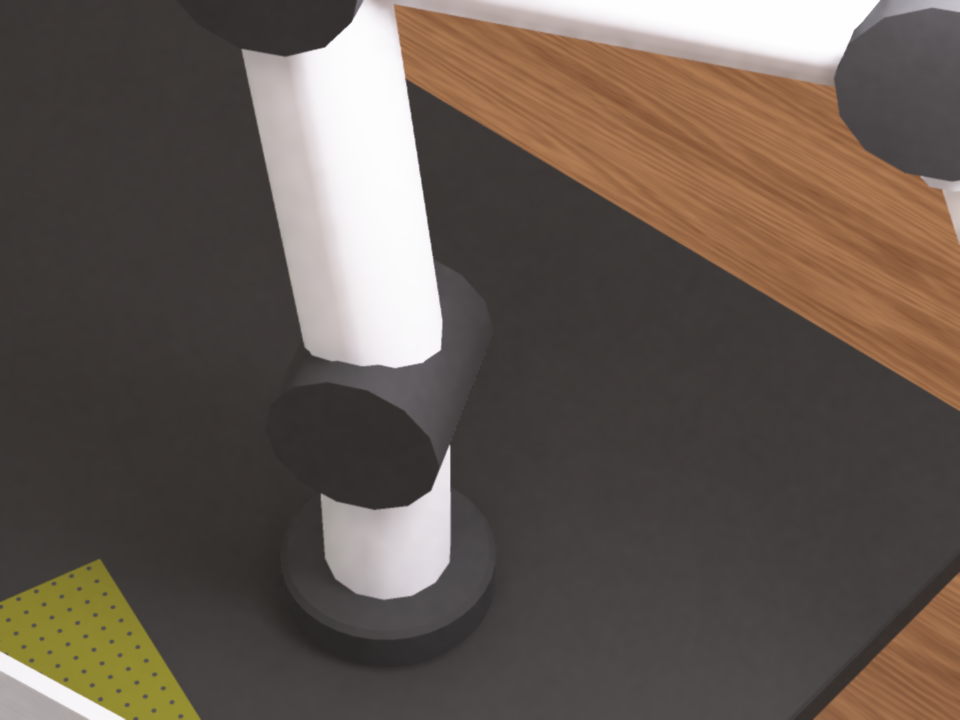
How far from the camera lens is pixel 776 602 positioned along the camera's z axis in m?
1.51

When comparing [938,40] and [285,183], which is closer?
[938,40]

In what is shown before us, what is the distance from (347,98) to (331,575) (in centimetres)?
39.4

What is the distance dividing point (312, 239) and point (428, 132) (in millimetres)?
580

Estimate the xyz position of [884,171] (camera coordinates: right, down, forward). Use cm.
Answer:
(51.8, -24.1, 303.2)

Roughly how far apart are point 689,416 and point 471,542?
20.8cm

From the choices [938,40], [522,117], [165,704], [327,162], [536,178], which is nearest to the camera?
[938,40]

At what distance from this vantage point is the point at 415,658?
1467mm

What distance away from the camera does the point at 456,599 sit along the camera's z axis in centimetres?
146.6

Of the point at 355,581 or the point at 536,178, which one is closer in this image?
the point at 355,581

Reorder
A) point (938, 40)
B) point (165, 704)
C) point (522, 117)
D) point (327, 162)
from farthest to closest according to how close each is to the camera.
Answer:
point (522, 117) > point (165, 704) > point (327, 162) > point (938, 40)

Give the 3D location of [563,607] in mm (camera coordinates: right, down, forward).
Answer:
(53, 157, 1506)

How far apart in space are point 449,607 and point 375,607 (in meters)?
0.05

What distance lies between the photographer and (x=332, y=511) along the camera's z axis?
142.8 cm

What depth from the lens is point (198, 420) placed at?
1.62 meters

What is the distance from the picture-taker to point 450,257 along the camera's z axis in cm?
172.8

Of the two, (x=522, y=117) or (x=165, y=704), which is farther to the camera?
(x=522, y=117)

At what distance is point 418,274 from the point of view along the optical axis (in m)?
1.30

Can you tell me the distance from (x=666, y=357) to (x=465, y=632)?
0.29m

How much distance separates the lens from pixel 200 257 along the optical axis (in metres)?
1.73

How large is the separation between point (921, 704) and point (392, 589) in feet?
3.75

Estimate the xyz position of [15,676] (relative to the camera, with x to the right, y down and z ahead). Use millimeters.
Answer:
(-259, 176, 1318)

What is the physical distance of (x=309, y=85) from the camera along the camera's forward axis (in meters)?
1.18
